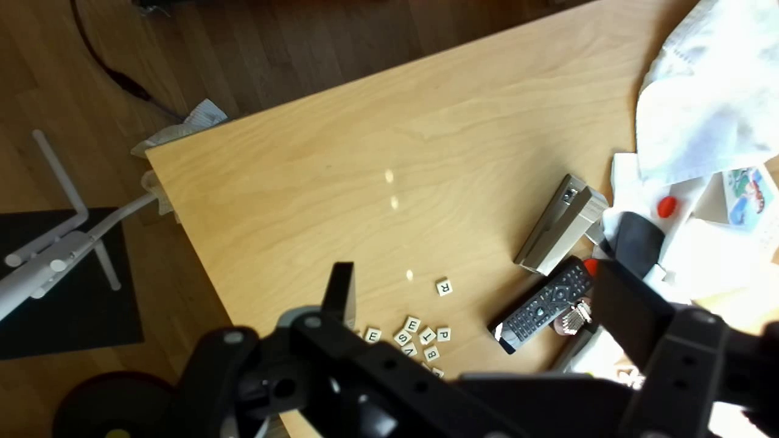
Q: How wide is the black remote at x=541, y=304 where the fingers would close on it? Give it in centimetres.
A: 5.3 centimetres
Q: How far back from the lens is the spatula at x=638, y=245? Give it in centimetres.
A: 67.0 centimetres
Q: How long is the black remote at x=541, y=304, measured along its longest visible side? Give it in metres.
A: 0.159 metres
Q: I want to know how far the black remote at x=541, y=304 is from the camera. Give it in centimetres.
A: 61.2 centimetres
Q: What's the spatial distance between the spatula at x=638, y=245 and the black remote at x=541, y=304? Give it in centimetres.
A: 19.1 centimetres
